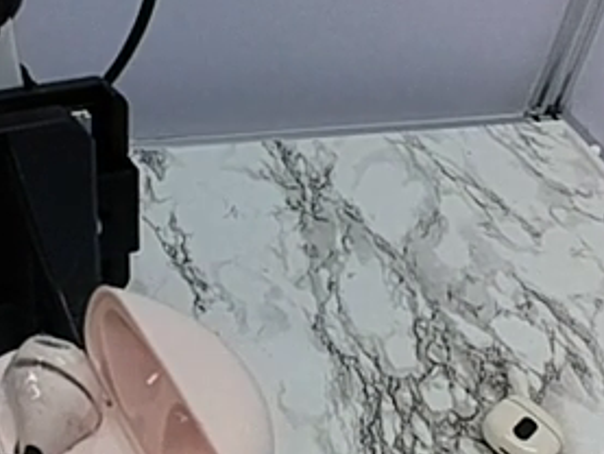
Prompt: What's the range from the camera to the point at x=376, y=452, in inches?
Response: 18.2 inches

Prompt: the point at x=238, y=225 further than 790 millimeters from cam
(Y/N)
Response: N

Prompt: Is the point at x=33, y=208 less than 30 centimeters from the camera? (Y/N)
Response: Y

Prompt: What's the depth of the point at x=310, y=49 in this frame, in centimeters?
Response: 71.2 centimeters

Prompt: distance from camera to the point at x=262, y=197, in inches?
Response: 24.5 inches

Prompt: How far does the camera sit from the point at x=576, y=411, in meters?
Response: 0.514 meters

